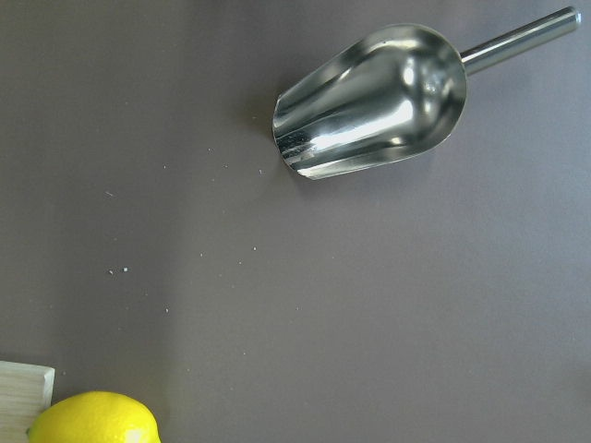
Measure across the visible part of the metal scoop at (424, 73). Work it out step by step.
Physical size ≈ 8.7 cm
Endpoints: (398, 25), (454, 127)
Size in pixels = √((454 - 398)² + (127 - 25)²) = 116 px
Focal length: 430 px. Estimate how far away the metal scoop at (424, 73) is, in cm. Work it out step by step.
Depth = focal length · physical size / size in pixels = 430 · 8.7 / 116 = 32.2 cm
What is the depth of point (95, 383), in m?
0.340
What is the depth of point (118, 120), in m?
0.332
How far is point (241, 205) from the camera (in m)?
0.347
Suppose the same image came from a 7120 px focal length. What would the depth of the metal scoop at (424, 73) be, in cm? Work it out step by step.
Depth = focal length · physical size / size in pixels = 7120 · 8.7 / 116 = 534.0 cm
